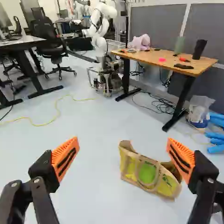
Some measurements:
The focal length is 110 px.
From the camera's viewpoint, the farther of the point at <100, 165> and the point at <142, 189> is the point at <100, 165>.
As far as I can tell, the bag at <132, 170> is 33 inches from the camera.
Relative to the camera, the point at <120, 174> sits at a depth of 37 inches.
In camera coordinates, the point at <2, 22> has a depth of 65 inches.
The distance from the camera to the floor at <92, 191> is 34 inches.
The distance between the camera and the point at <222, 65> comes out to 42 inches.
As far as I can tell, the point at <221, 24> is 37 inches from the camera.
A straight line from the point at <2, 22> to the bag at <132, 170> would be 100 inches long.
